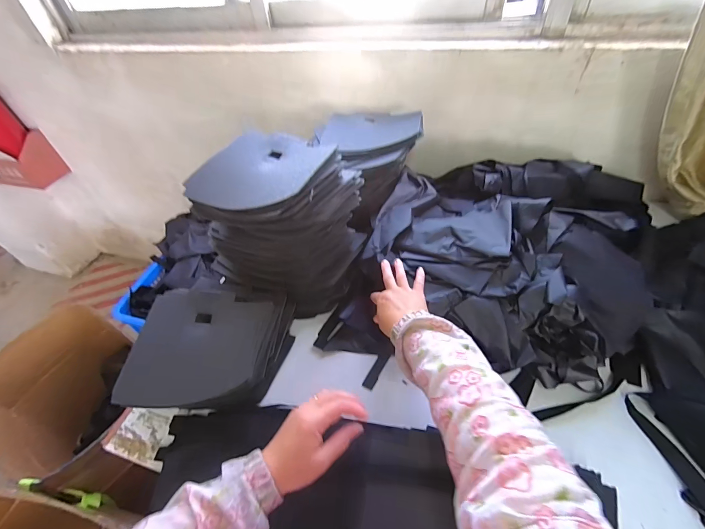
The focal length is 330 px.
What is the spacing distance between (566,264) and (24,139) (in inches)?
75.32

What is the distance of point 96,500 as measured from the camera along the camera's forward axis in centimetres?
81.6

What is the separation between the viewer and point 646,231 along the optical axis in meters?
0.621

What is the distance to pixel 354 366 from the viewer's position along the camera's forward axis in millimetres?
619

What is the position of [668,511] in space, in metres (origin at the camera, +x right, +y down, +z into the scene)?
(0.418, 0.327, 0.437)

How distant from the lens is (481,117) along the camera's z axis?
823mm

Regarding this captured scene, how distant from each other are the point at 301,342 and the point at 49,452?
3.831 feet

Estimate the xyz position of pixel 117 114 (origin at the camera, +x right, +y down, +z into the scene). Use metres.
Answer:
(-0.900, -0.575, 1.264)

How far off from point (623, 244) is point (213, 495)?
29.51 inches

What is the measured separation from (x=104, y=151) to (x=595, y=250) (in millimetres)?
1805

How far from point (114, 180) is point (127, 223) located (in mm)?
247

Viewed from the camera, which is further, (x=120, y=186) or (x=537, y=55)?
(x=120, y=186)

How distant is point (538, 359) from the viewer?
1.747ft

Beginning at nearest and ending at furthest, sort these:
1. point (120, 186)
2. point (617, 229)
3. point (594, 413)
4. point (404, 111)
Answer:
point (594, 413)
point (617, 229)
point (404, 111)
point (120, 186)

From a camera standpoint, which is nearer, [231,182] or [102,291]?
[231,182]

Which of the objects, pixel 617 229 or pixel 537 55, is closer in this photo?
pixel 617 229

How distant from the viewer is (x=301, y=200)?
1.619ft

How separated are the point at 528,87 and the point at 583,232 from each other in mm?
390

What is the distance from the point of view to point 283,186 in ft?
1.687

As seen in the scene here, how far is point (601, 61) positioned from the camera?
0.684 metres

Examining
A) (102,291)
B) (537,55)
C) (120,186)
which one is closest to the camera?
(537,55)

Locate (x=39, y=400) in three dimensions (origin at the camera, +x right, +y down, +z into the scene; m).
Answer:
(-1.023, 0.444, 1.079)

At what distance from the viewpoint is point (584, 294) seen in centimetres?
53.8
